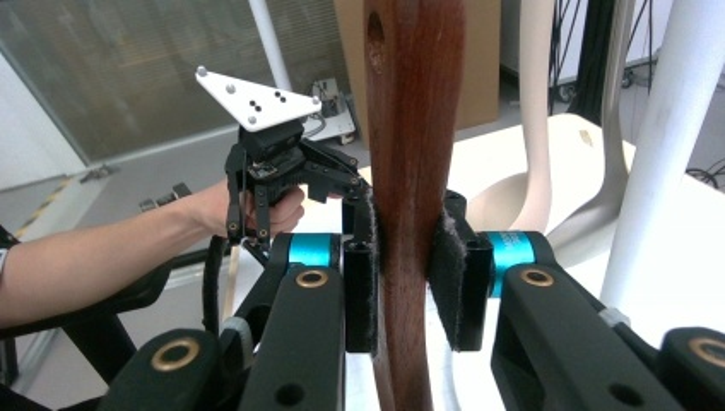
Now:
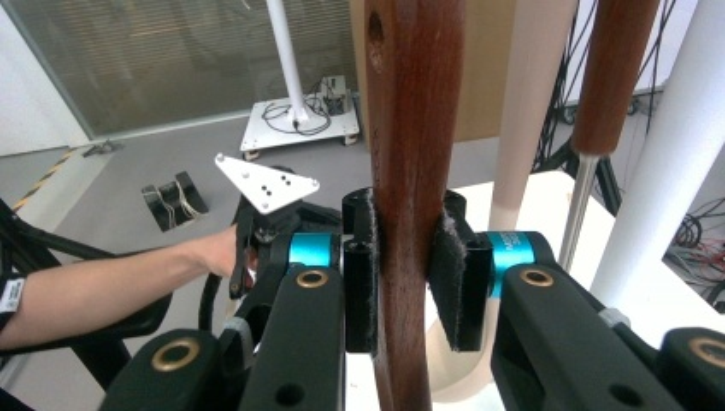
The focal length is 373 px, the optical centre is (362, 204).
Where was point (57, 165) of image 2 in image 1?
[54, 193]
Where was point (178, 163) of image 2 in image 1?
[175, 178]
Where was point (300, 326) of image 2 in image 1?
on the gripper
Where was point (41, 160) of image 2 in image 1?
[39, 190]
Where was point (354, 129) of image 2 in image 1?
[350, 128]
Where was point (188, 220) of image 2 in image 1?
hidden
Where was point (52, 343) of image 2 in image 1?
[40, 323]
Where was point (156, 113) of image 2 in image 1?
[151, 135]
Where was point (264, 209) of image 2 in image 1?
[255, 127]
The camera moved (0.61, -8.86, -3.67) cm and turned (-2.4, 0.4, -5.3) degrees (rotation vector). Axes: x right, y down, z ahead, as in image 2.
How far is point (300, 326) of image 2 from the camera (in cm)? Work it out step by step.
Match in image 1: it moves with the camera, so can't triangulate
Depth ≈ 5.7 cm
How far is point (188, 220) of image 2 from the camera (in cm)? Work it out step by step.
Match in image 1: hidden, so can't triangulate
Depth ≈ 172.3 cm
